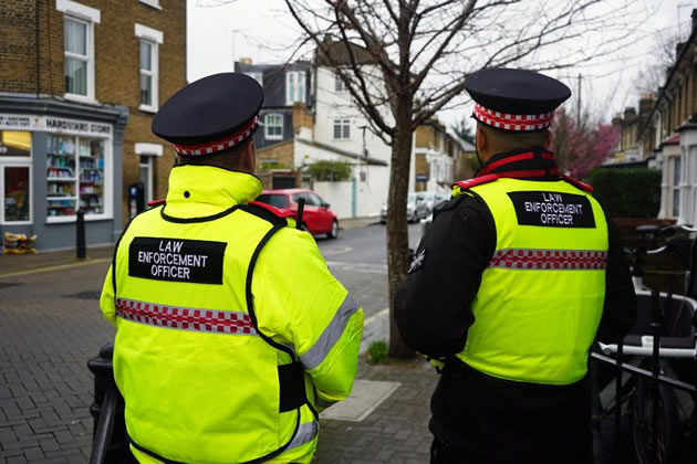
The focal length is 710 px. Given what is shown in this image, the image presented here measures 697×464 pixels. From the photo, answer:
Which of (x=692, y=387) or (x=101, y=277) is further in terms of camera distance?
(x=101, y=277)

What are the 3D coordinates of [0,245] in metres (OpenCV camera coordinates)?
(-8.44, 0.34, 17.33)

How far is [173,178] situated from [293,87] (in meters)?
45.0

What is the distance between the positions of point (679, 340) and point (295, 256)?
3.14m

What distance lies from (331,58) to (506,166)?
4.66 meters

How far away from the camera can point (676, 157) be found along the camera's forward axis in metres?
17.9

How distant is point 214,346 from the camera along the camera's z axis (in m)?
2.15

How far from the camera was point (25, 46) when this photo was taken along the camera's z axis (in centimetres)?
1742

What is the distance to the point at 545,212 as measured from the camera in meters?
2.60

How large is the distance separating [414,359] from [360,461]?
2.66 meters

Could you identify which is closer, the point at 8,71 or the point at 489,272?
the point at 489,272

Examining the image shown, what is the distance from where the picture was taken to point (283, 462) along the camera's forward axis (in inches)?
85.7

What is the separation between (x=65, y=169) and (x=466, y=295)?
18.4 metres

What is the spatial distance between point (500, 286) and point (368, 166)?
3924 cm

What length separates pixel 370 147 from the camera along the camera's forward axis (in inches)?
1879

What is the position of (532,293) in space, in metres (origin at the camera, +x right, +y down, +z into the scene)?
(0.65, 0.22, 2.52)

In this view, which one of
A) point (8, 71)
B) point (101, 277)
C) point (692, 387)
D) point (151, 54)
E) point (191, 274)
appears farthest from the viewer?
point (151, 54)

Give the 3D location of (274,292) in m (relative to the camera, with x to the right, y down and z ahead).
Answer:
(-0.22, 0.18, 2.10)

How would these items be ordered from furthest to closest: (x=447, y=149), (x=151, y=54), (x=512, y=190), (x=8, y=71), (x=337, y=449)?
1. (x=447, y=149)
2. (x=151, y=54)
3. (x=8, y=71)
4. (x=337, y=449)
5. (x=512, y=190)

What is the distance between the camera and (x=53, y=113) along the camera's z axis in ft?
58.5

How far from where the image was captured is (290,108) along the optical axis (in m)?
43.2

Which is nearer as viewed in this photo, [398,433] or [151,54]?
[398,433]

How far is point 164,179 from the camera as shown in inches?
897
